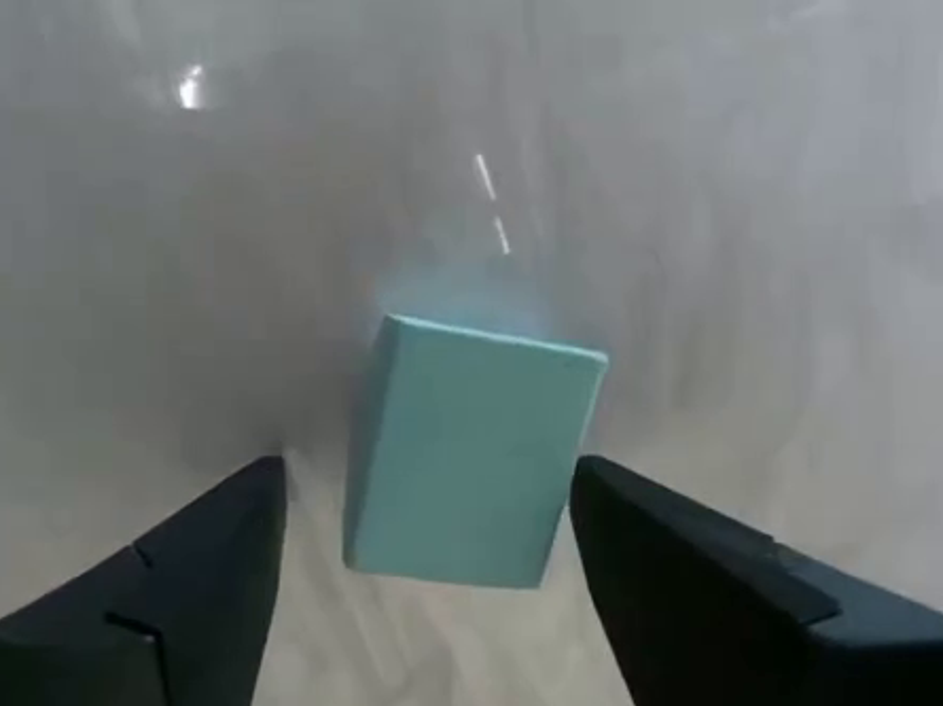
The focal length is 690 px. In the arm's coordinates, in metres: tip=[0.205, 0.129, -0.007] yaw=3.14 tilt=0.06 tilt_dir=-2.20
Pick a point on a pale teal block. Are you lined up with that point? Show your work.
Pale teal block: pixel (469, 448)
Going straight down, the gripper lands at: (446, 493)
Error right in the image ~ 0.001 m
Error up in the image ~ 0.013 m
Image right, in the arm's axes = (cos(yaw), sin(yaw)) = (cos(3.14), sin(3.14)) = (-1.000, 0.002)
Image up, in the arm's axes = (-sin(yaw), cos(yaw)) = (-0.002, -1.000)
Move = error right * image right + error up * image up = 0.001 * (-1.000, 0.002) + 0.013 * (-0.002, -1.000) = (-0.001, -0.013) m
Goal = tip + move = (0.205, 0.129) + (-0.001, -0.013) = (0.204, 0.116) m
Distance to move = sqrt((-0.001)**2 + (-0.013)**2) = 0.013 m
Lined up (within 0.02 m)? 0.013 < 0.02, so yes
